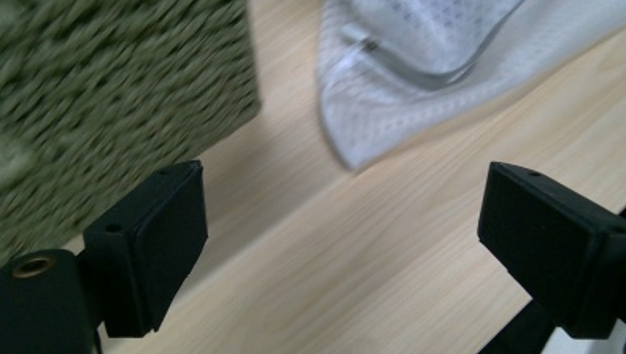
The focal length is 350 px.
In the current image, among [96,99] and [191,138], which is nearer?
[96,99]

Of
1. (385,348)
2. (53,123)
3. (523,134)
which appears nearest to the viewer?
(53,123)

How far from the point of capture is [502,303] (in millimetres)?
173

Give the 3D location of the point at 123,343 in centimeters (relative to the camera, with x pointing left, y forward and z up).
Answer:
(9.1, 16.4, -8.0)

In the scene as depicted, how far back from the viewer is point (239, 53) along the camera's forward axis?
5.77 inches

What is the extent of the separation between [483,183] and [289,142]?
11.2 cm

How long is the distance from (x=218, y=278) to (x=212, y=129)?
0.076 m

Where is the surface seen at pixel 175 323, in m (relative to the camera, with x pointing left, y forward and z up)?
(0.067, 0.167, -0.071)

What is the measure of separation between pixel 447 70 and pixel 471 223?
9.4 cm

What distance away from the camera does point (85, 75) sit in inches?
4.18

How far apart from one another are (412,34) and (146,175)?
0.576 ft

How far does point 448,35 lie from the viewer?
8.51 inches

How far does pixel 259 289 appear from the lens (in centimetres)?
17.3

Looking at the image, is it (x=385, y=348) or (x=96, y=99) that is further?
(x=385, y=348)

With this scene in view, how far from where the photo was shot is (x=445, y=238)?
183 mm

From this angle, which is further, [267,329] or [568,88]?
[568,88]

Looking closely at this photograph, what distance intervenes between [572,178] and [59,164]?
0.827ft

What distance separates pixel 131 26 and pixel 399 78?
149 mm

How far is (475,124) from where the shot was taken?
203 millimetres

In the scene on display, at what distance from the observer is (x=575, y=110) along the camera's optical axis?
20.8cm

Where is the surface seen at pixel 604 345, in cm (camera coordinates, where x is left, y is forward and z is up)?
(-15.6, 18.0, -9.0)

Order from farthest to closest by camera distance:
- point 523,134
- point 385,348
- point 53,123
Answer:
1. point 523,134
2. point 385,348
3. point 53,123

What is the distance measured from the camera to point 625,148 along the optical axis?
0.202 meters
